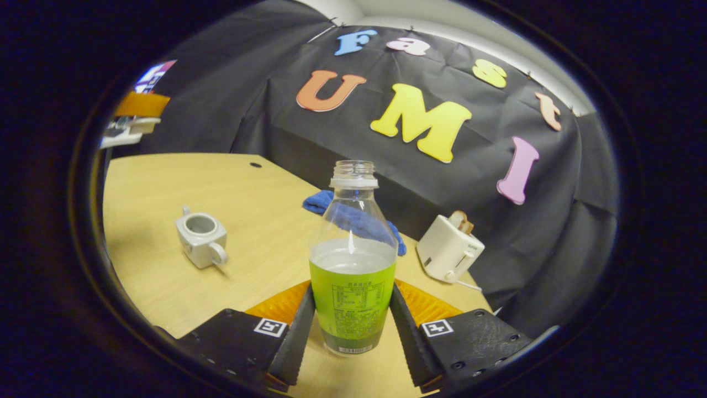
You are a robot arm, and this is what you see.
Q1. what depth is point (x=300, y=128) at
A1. Approximately 77.4 cm.

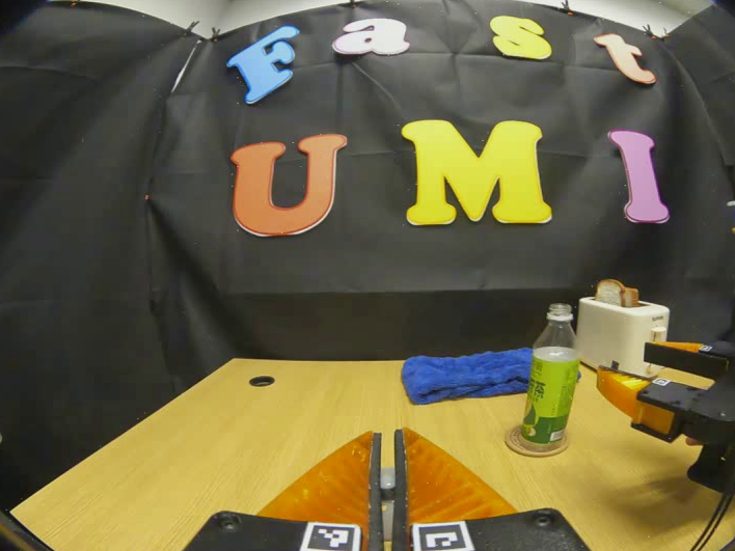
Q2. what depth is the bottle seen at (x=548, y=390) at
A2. Approximately 29.5 cm.

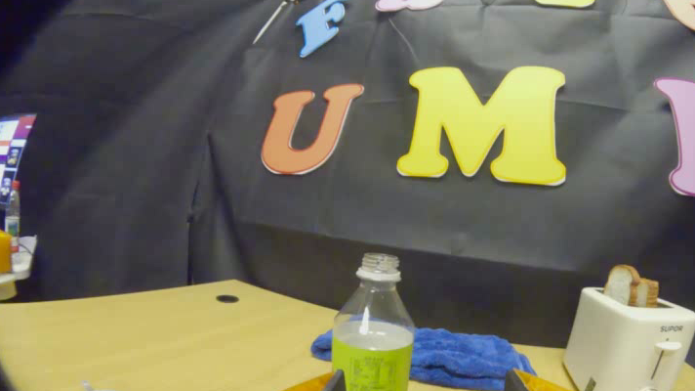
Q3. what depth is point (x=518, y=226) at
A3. Approximately 50.5 cm.

